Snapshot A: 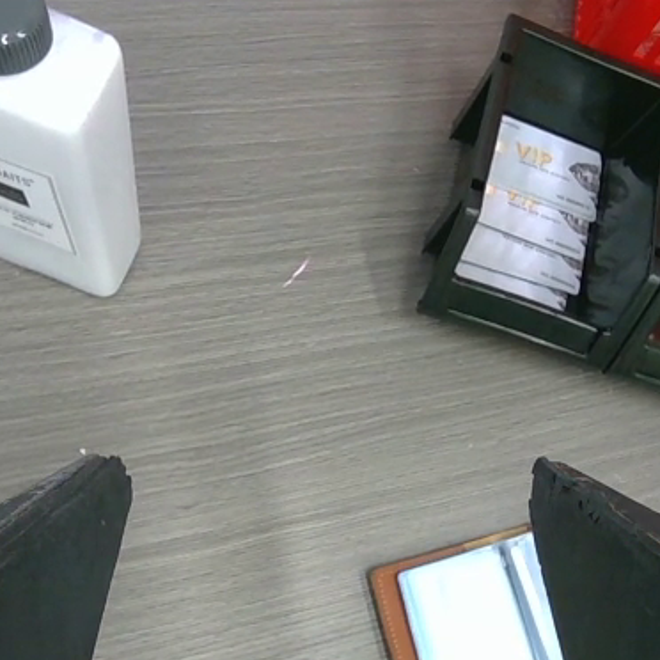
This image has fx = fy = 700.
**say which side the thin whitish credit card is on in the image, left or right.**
Right.

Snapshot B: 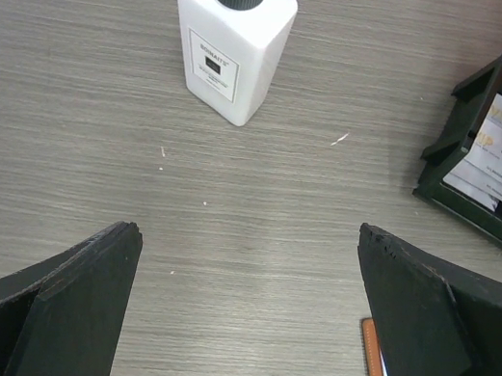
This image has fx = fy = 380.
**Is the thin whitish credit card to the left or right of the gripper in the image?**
Right.

